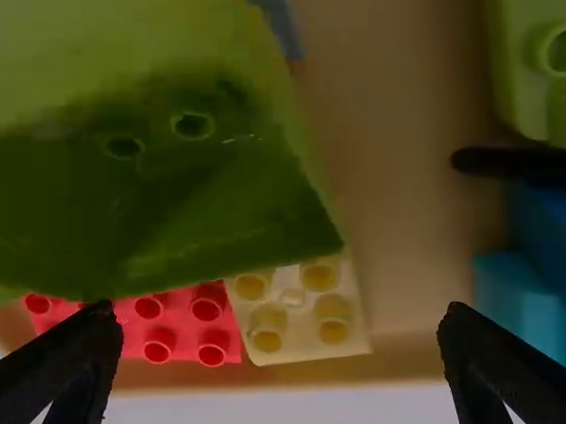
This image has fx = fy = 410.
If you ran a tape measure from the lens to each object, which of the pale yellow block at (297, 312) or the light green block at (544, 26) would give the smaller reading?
the light green block
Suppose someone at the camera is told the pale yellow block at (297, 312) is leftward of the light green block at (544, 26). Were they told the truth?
yes
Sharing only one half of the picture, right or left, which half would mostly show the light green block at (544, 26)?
right
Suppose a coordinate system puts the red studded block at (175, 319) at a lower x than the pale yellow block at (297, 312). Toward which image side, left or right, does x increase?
right
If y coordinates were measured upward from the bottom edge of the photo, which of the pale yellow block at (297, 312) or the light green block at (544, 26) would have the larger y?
the light green block
